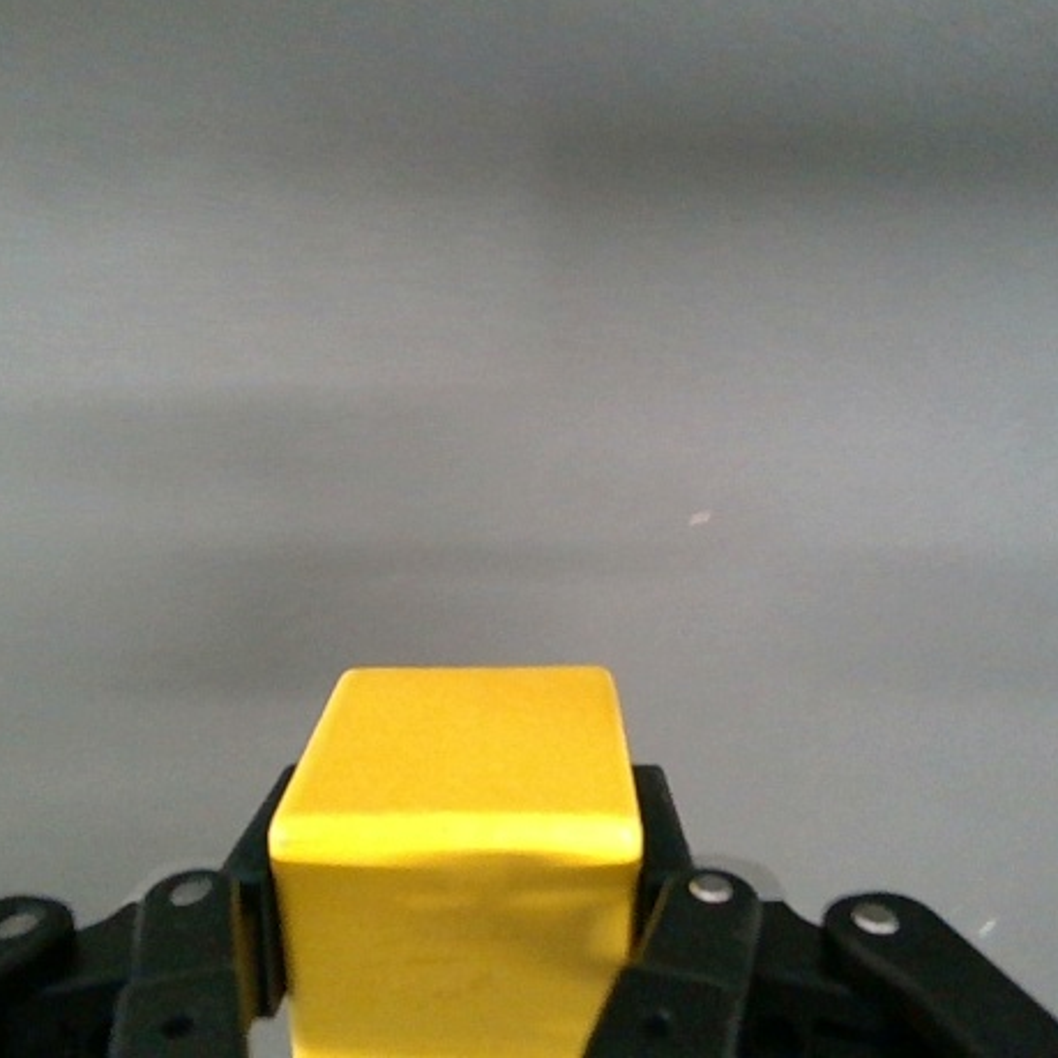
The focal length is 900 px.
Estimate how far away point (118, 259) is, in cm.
33.3
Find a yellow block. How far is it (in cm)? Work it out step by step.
Pixel: (457, 817)
Endpoints: (273, 863), (639, 863)
Size in the image = 639 − 273 = 366 px
True size ≈ 4.9 cm
Distance from the camera = focal length × true size ÷ size in the image = 900 × 4.9 ÷ 366 = 12.0 cm
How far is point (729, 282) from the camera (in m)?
0.325
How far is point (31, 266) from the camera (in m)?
0.335
